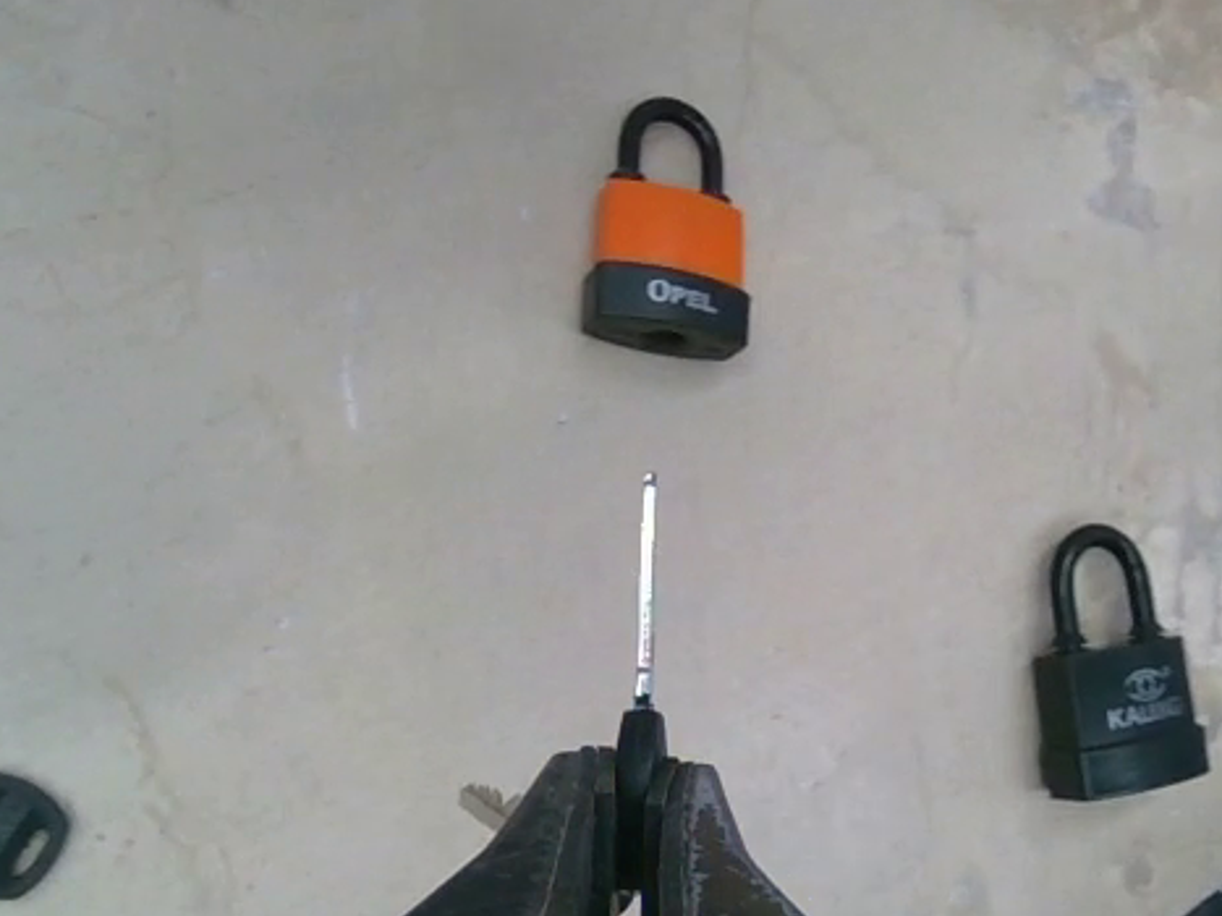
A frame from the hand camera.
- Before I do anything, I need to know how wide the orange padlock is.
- About 4.2 centimetres.
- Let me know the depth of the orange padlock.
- I'd say 30.5 centimetres.
